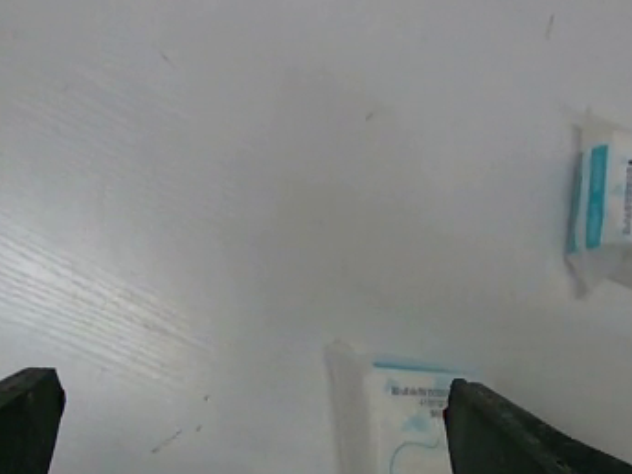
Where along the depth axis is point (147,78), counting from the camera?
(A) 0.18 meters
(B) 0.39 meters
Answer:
(B)
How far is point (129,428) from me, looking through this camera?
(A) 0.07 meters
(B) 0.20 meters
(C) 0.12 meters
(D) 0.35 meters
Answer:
(D)
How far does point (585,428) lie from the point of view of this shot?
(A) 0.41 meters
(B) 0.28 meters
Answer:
(A)
